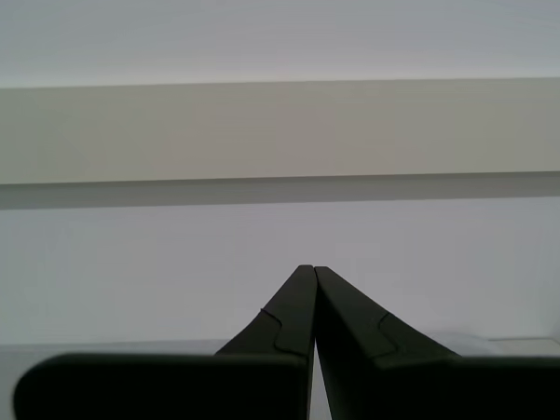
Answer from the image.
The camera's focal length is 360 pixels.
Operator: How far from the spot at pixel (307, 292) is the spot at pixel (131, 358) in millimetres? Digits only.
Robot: 54
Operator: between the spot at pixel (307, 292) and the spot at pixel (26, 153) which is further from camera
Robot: spot at pixel (26, 153)
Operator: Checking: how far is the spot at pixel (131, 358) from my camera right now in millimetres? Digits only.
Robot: 35
